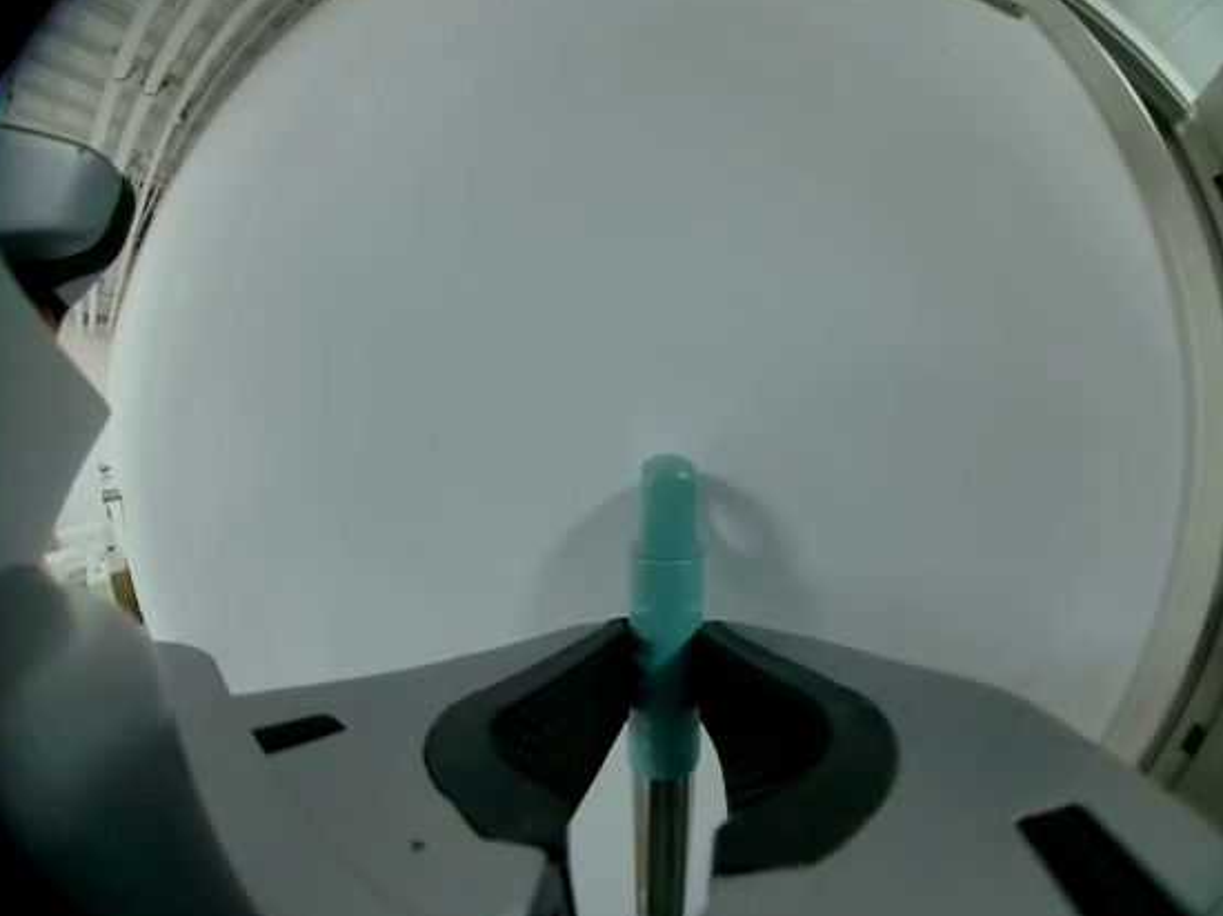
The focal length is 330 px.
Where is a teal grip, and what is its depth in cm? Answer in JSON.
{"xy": [668, 559], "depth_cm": 9.7}
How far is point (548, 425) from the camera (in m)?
0.12
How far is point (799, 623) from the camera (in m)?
0.11
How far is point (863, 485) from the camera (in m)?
0.11
